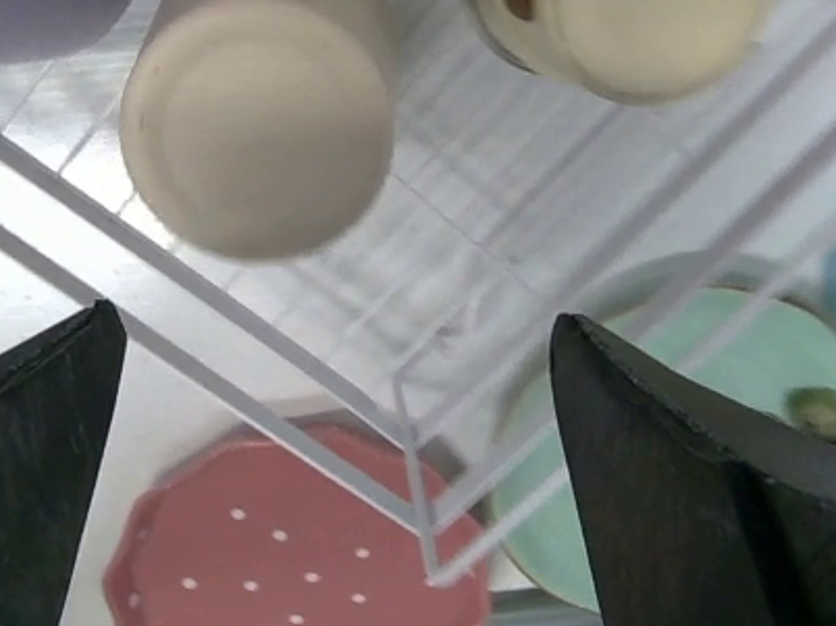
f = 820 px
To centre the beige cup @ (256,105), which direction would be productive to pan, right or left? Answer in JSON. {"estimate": "left"}
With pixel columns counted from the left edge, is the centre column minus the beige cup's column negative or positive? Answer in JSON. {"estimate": "positive"}
